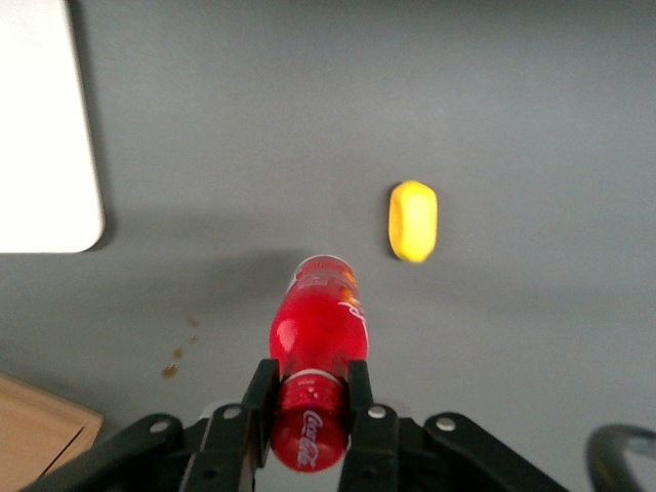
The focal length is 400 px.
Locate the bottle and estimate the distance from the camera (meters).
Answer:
(315, 338), 0.171 meters

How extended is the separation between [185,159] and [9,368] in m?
0.334

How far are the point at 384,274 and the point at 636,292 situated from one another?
0.965 feet

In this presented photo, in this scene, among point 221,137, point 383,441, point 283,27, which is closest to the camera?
point 383,441

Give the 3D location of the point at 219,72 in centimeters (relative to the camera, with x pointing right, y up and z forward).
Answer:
(-10.7, 16.6, 37.3)

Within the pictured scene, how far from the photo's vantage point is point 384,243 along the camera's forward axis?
42.7 centimetres

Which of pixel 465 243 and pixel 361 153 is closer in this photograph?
pixel 361 153

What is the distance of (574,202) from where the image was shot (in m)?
0.419

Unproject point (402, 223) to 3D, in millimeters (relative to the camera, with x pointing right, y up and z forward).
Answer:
(67, 22, 381)

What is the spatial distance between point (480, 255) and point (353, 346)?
30.0 centimetres

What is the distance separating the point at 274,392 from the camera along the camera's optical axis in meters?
0.140

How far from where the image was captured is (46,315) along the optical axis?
0.442 meters

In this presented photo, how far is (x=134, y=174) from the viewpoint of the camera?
1.310 feet

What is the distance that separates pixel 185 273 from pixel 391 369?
26.3 centimetres

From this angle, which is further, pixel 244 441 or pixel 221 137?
pixel 221 137

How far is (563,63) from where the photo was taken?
0.379 meters

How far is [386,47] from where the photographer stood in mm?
371

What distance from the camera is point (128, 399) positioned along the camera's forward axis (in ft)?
1.562
